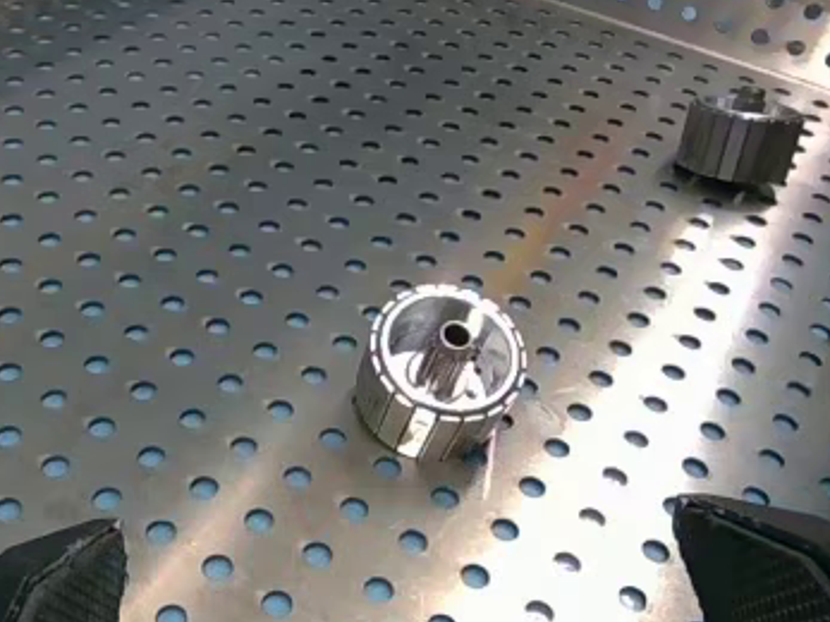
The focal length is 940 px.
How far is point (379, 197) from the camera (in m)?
0.338
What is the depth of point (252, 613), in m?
0.215
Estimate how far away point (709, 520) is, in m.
0.100
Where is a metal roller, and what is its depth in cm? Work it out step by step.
Position in the image: (441, 374)
Opposite edges: (414, 458), (467, 289)
Size in pixels = √((467 − 414)² + (458 − 289)²) = 177 px
Actual size ≈ 4.6 cm
Distance = focal length × actual size / size in pixels = 940 × 4.6 / 177 = 24.4 cm
